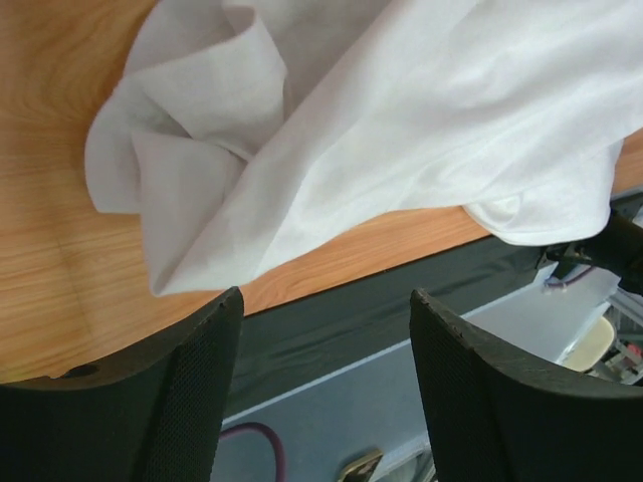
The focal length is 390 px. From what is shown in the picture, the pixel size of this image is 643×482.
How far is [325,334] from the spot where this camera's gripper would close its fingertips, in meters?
0.209

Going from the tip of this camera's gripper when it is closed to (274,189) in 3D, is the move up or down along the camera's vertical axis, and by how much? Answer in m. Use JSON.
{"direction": "up", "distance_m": 0.045}

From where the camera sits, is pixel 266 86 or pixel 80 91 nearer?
pixel 80 91

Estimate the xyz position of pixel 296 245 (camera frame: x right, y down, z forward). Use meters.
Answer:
(-0.019, 0.001, 0.232)

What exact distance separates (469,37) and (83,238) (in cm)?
22.0

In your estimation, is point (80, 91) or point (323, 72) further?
point (323, 72)

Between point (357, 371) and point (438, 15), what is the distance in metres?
0.347

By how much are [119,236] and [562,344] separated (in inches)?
36.23

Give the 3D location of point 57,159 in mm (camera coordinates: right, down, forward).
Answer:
(-116, -36, 166)

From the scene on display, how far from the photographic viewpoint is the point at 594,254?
474mm

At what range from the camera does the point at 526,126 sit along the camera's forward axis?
252mm

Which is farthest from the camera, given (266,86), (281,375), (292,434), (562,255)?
(562,255)

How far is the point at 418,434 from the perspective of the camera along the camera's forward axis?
68.9 centimetres

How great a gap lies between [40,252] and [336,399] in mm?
337

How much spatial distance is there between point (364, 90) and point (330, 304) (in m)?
0.199

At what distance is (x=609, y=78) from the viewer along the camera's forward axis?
0.261m

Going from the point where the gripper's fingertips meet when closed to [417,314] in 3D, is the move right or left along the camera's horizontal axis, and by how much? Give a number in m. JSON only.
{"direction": "right", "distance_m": 0.031}

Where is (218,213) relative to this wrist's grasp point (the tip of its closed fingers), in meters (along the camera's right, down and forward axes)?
(-0.049, -0.034, 0.031)

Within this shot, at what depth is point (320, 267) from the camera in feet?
0.968

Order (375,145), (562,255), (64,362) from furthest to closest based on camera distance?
(562,255) → (64,362) → (375,145)

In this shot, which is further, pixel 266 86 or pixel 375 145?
pixel 375 145

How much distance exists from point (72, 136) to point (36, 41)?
0.036m

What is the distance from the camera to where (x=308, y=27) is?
18.4cm

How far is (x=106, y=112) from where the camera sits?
0.537ft

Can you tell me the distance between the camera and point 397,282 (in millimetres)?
358

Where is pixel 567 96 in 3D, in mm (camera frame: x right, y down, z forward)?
(154, -95, 250)

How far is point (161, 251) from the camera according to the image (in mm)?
184
